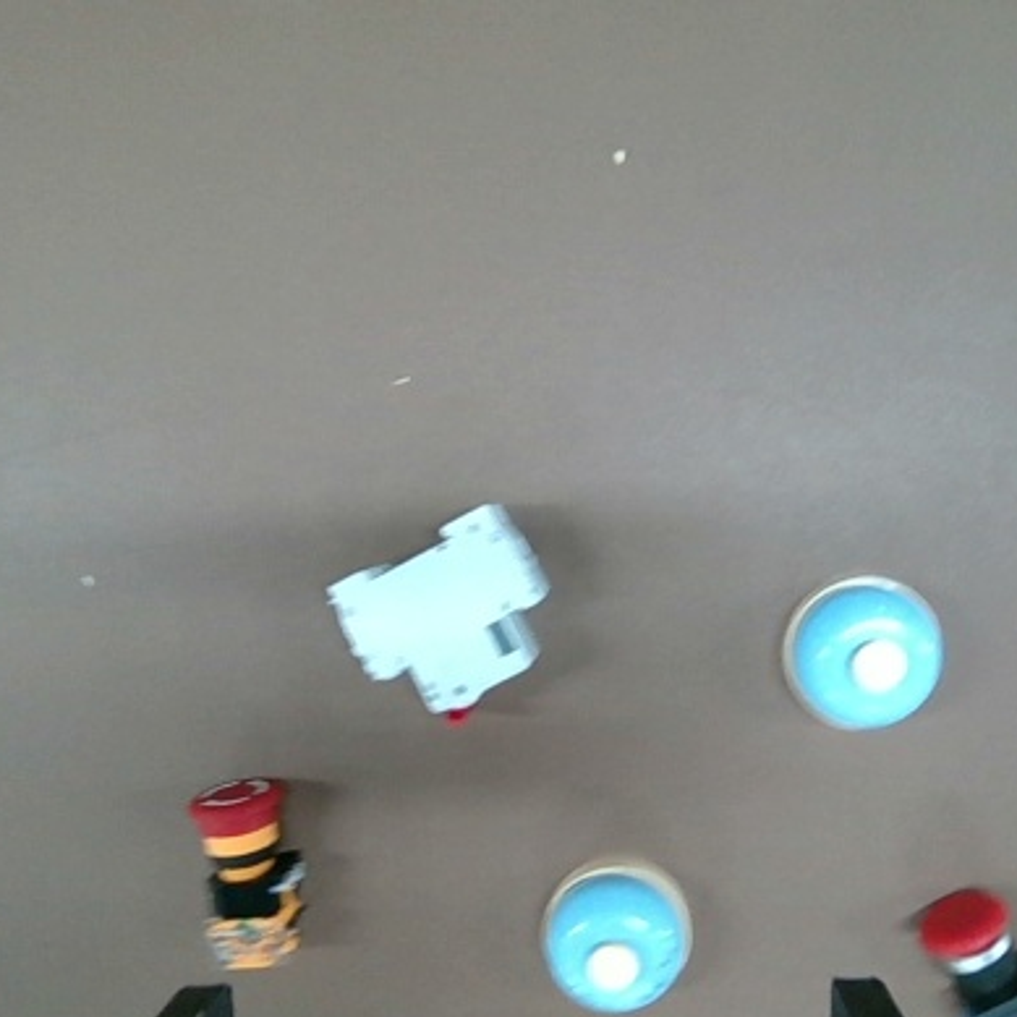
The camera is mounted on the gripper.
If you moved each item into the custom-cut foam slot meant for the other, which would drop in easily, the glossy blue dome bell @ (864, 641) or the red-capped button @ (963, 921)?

The red-capped button.

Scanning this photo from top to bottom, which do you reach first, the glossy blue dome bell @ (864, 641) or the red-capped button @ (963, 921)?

The glossy blue dome bell.

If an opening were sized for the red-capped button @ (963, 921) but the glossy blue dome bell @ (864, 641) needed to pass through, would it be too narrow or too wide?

Too narrow.

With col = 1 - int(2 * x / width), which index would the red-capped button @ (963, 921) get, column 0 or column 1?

Column 0.

